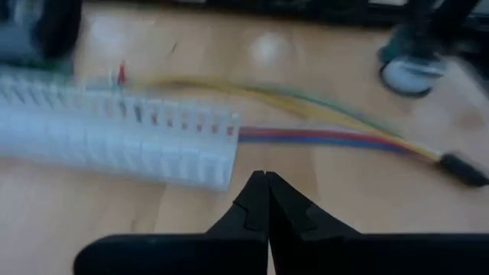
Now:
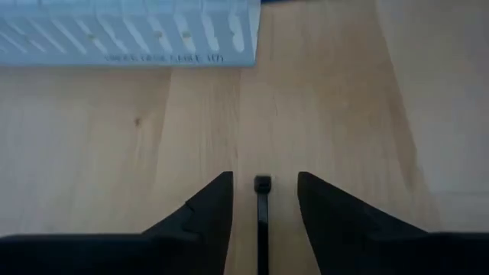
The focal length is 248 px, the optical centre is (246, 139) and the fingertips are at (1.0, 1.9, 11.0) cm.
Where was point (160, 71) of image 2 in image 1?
[157, 184]
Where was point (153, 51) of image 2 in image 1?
[156, 173]
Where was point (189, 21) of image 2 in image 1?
[189, 161]
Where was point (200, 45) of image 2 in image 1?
[192, 176]
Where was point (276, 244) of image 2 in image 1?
out of view
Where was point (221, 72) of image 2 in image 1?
[203, 192]
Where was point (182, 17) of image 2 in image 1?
[184, 161]
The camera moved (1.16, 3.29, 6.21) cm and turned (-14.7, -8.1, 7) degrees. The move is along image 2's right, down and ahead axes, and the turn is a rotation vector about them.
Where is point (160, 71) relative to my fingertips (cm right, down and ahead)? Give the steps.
Same point in image 1: (157, 184)
Lens distortion: small
Corrected for the turn = (157, 184) rotated by (14.7, 8.1, -7) degrees = (198, 127)
Parallax in y = 127 - 71 = 56 px
Pixels from centre = 127 - 139 = -12 px
Depth = (focal length * move down - pixels from centre * move ahead) / parallax = (248 * 3.29 - (-12) * 6.21) / 56 = (815.92 - (-74.52)) / 56 = 890.44 / 56 = 15.9 cm
Right of the camera = (x - centre x) * depth / focal length = (160 - 246) * 15.9 / 248 = -5.5 cm
Down from the camera = (y - centre y) * depth / focal length = (71 - 139) * 15.9 / 248 = -4.4 cm
From the fingertips = (right, down, depth) - fingertips = (-5.5, -4.4, 15.9) - (1.0, 1.9, 11.0) = (-6.5, -6.3, 4.9) cm
Would closing now pinch that exact spot? no
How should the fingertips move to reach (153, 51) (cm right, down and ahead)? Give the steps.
Same point in image 1: (156, 173)
Lens distortion: small
Corrected for the turn = (156, 173) rotated by (14.7, 8.1, -7) degrees = (195, 117)
Parallax in y = 117 - 51 = 66 px
Pixels from centre = 117 - 139 = -22 px
Depth = (focal length * move down - pixels from centre * move ahead) / parallax = (248 * 3.29 - (-22) * 6.21) / 66 = (815.92 - (-136.62)) / 66 = 952.54 / 66 = 14.4 cm
Right of the camera = (x - centre x) * depth / focal length = (153 - 246) * 14.4 / 248 = -5.4 cm
Down from the camera = (y - centre y) * depth / focal length = (51 - 139) * 14.4 / 248 = -5.1 cm
From the fingertips = (right, down, depth) - fingertips = (-5.4, -5.1, 14.4) - (1.0, 1.9, 11.0) = (-6.4, -7.0, 3.4) cm
Would closing now pinch that exact spot? no
